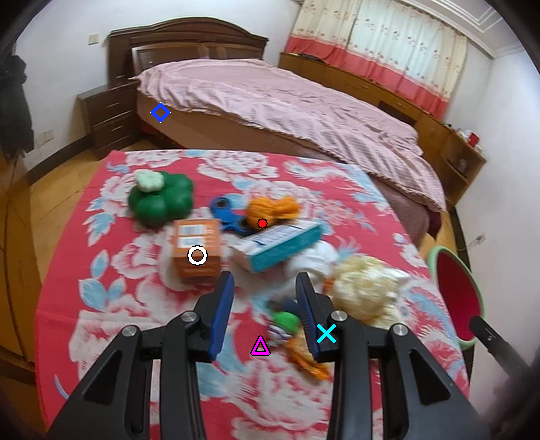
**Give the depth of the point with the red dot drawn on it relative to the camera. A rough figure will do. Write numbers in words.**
twenty-four centimetres

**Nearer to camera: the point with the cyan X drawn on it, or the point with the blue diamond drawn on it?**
the point with the cyan X drawn on it

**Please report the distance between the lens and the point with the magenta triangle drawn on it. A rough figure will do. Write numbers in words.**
seventeen centimetres

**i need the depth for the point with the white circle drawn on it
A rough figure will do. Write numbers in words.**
sixteen centimetres

